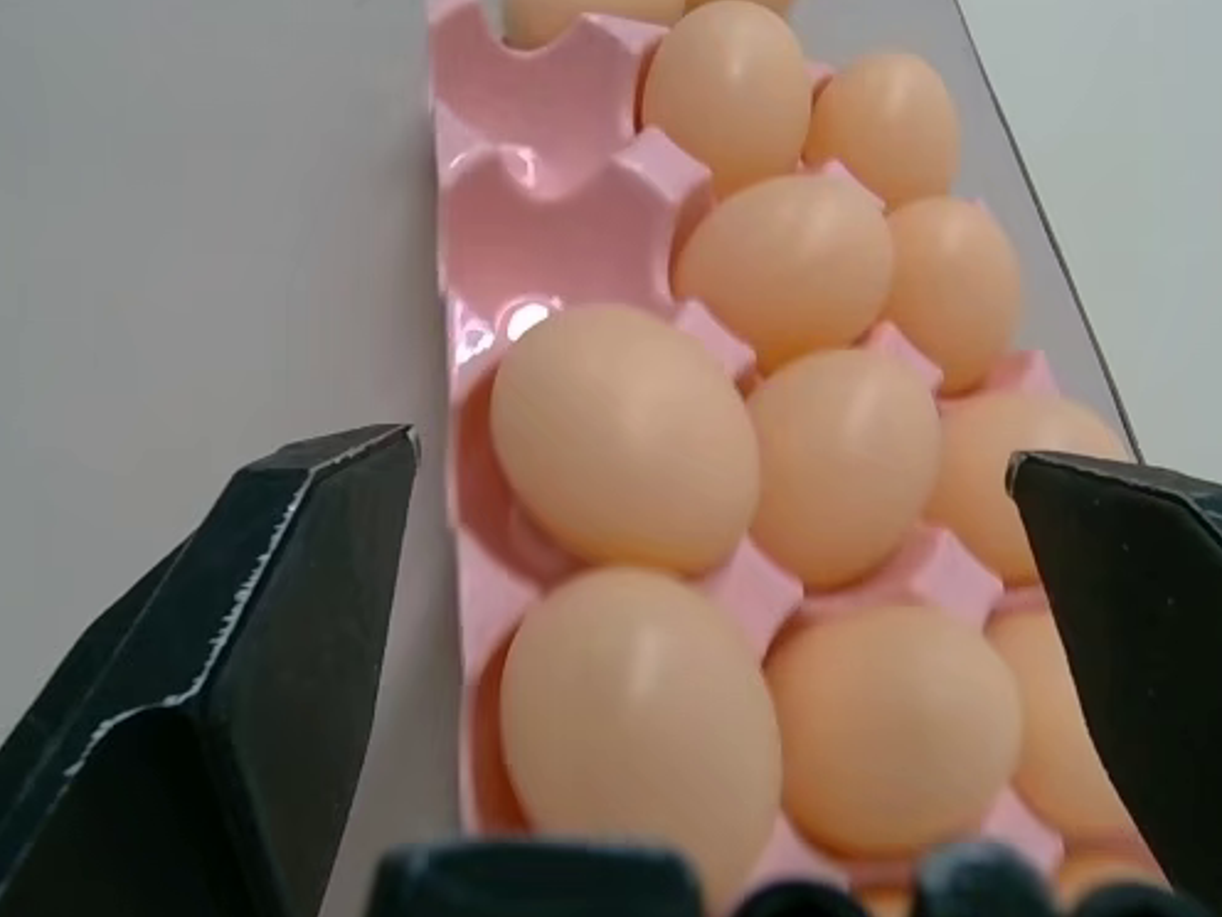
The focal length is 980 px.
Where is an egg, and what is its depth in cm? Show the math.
Pixel: (624, 444)
Opposite edges: (491, 437), (755, 437)
Span in the image = 755 − 491 = 264 px
True span ≈ 4.3 cm
Distance = focal length × true span / span in the image = 980 × 4.3 / 264 = 16.0 cm
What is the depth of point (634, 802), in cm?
12.9
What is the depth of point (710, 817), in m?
0.131
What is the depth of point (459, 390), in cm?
16.5
